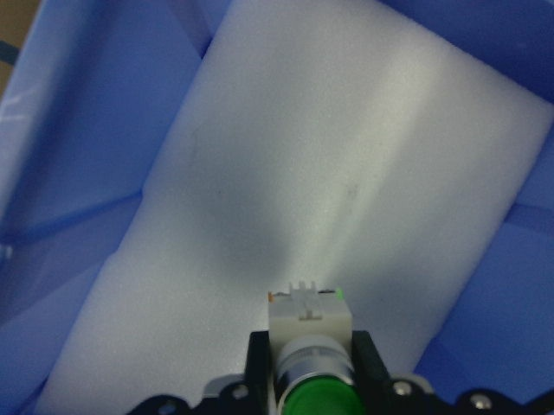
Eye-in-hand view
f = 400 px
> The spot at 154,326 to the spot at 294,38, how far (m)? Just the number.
0.186
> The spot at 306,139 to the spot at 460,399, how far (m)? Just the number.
0.152
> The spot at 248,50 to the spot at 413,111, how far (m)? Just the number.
0.101
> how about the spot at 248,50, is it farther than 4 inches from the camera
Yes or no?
Yes
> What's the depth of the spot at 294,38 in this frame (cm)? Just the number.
22.2
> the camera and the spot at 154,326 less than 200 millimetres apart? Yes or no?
No
